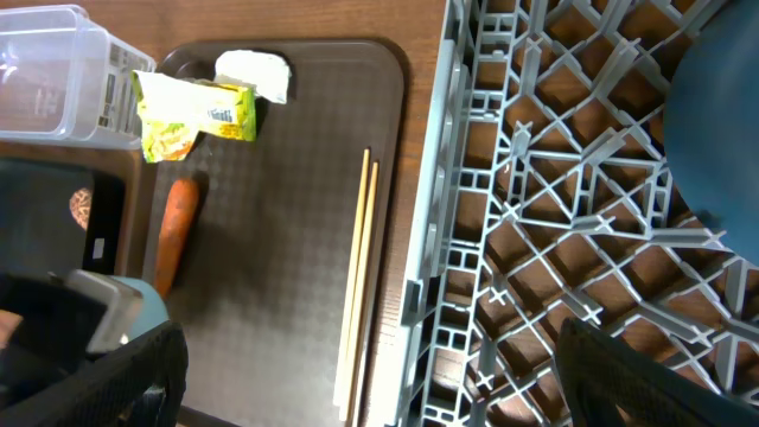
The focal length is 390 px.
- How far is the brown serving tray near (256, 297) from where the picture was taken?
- 39.3 centimetres
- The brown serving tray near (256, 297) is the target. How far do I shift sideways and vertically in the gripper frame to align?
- 12.4 centimetres to the left and 17.2 centimetres down
